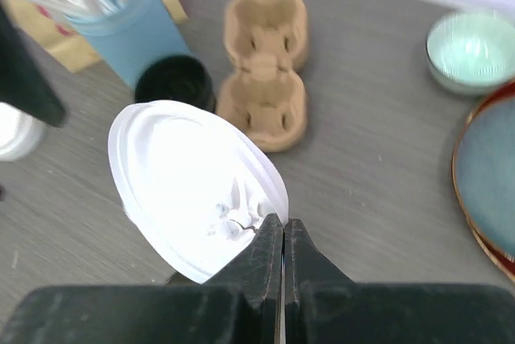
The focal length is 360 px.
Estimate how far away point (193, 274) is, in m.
0.177
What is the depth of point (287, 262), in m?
0.097
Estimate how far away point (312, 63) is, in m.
0.513
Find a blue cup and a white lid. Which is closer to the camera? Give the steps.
Blue cup: at (133, 37), depth: about 41.8 cm
White lid: at (194, 180), depth: about 17.1 cm
Compare the depths: 17.1 < 41.8
Closer: white lid
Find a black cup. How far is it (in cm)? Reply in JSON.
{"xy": [180, 79], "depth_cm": 44.2}
